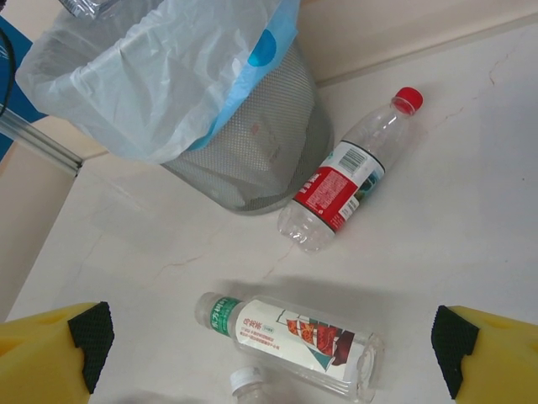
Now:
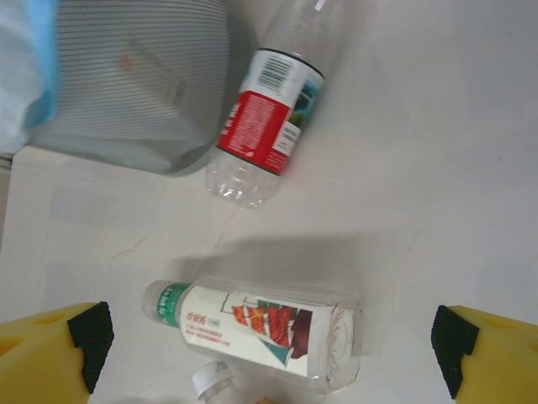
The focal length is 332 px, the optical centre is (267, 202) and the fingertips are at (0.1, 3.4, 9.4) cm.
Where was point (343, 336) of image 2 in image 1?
[368, 364]
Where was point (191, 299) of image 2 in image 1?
[249, 308]
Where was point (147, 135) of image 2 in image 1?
[242, 177]
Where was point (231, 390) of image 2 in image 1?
[259, 392]
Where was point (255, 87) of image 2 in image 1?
[336, 166]
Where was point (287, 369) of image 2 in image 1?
[326, 373]
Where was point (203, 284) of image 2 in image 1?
[261, 300]
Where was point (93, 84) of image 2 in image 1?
[231, 138]
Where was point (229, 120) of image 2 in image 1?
[308, 183]
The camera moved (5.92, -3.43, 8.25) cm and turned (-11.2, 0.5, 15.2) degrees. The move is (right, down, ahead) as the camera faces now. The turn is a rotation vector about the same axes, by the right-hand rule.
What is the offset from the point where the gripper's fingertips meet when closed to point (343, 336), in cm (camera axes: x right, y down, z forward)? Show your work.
Same point in image 1: (368, 364)
Lens distortion: small
With the camera's turn undone = (368, 364) rotated by (11.2, -0.5, -15.2) degrees = (387, 261)
Shift in y = 261 − 336 = -75 px
Pixels from centre = 261 − 202 = 59 px
Depth = (focal length × move down − pixels from centre × move ahead) ÷ shift = (332 × (-3.43) − 59 × 8.25) ÷ (-75) = (-1138.76 − 486.75) ÷ (-75) = -1625.51 ÷ (-75) = 21.7 cm
Right of the camera = (x − centre x) × depth ÷ focal length = (343 − 267) × 21.7 ÷ 332 = 5.0 cm
Down from the camera = (y − centre y) × depth ÷ focal length = (336 − 202) × 21.7 ÷ 332 = 8.8 cm
From the fingertips = (right, down, depth) − fingertips = (5.0, 8.8, 21.7) − (0.1, 3.4, 9.4) = (4.9, 5.4, 12.3) cm
Between the fingers? no
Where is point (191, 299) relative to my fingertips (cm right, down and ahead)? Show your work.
Same point in image 1: (249, 308)
Lens distortion: small
With the camera's turn undone = (249, 308) rotated by (11.2, -0.5, -15.2) degrees = (266, 242)
Shift in x = 266 − 191 = 75 px
Pixels from centre = 266 − 267 = -1 px
Depth = (focal length × move right − pixels from centre × move ahead) ÷ shift = (332 × 5.92 − (-1) × 8.25) ÷ 75 = (1965.44 − (-8.25)) ÷ 75 = 1973.69 ÷ 75 = 26.3 cm
Right of the camera = (x − centre x) × depth ÷ focal length = (191 − 267) × 26.3 ÷ 332 = -6.0 cm
Down from the camera = (y − centre y) × depth ÷ focal length = (299 − 202) × 26.3 ÷ 332 = 7.7 cm
From the fingertips = (right, down, depth) − fingertips = (-6.0, 7.7, 26.3) − (0.1, 3.4, 9.4) = (-6.1, 4.3, 16.9) cm
Between the fingers? no
